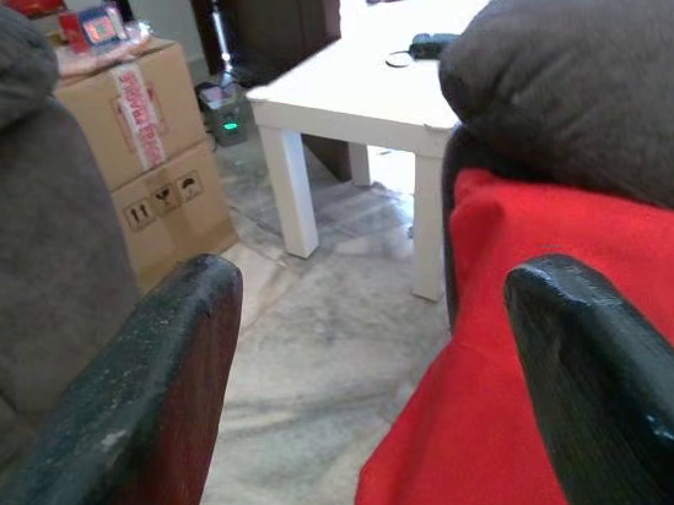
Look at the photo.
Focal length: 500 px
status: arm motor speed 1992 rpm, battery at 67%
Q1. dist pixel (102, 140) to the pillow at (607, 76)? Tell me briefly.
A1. About 74.1 centimetres apart.

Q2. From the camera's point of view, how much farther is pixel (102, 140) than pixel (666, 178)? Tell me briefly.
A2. By about 51.8 centimetres.

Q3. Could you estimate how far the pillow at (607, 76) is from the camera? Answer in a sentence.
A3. I'd say 27.6 centimetres.

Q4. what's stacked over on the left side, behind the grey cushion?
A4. two cardboard boxes

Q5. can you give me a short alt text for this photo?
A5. a gripper's view of a living space with grey and red furnishings and a marble-look floor.

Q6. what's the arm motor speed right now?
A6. the arm motor speed is 1992 rpm.

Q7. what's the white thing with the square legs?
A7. it's a small white table.

